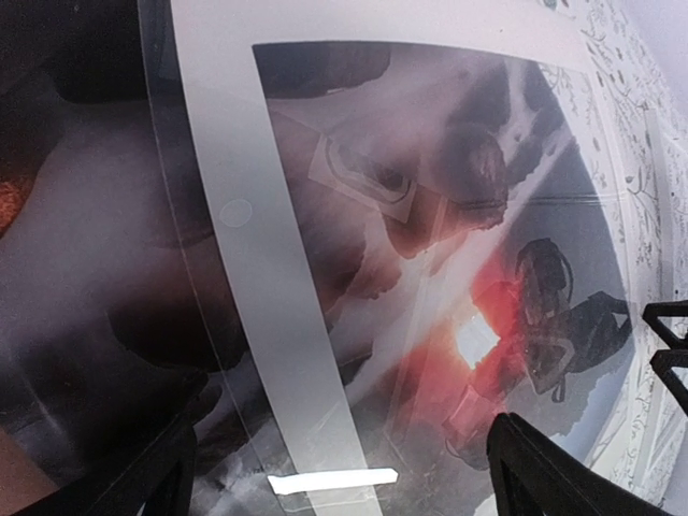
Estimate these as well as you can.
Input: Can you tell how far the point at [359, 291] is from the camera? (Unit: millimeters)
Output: About 123 millimeters
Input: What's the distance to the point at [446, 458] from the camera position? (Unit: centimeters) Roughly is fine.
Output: About 14 centimeters
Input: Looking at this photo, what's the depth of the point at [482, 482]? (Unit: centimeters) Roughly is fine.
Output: About 15 centimeters
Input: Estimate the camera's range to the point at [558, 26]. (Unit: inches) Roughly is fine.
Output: About 8 inches
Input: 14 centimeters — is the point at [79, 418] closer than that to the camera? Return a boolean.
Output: True
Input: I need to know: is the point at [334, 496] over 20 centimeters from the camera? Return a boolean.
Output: False
